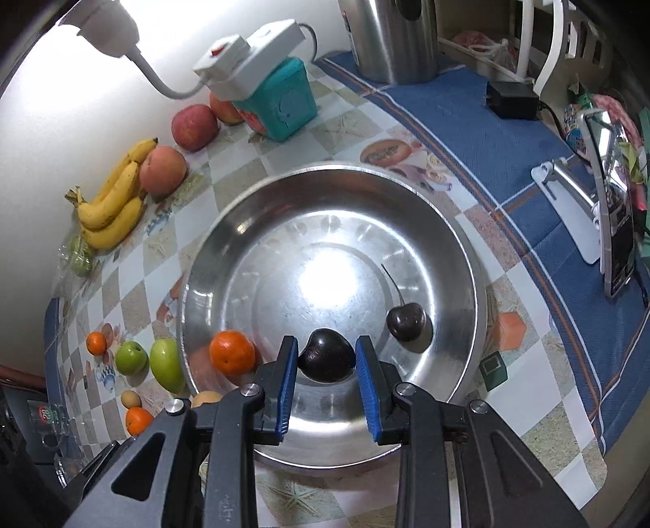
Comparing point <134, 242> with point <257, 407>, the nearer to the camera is point <257, 407>.
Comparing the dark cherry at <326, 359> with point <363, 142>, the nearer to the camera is the dark cherry at <326, 359>.
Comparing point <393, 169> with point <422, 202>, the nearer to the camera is point <422, 202>.
